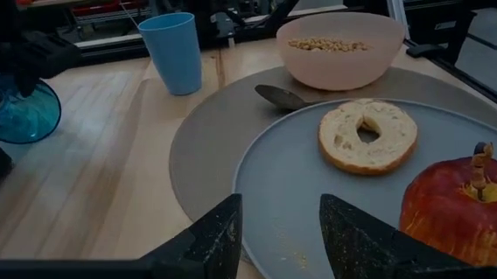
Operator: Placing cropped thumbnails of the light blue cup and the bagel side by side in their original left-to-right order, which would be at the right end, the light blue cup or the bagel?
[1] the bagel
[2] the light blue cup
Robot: 1
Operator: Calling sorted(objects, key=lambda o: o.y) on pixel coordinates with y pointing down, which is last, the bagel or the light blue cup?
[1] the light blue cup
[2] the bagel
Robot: 2
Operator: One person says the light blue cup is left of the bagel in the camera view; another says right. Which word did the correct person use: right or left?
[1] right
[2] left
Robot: 2
